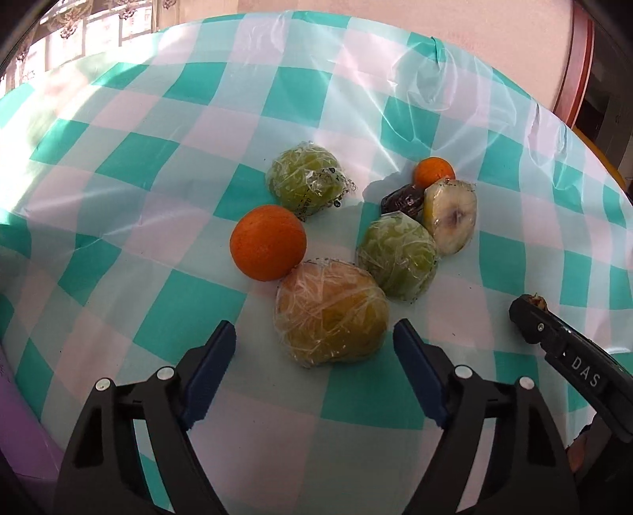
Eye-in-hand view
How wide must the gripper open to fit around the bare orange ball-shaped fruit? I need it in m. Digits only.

0.043

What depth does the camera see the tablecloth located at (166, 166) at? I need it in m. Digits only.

0.156

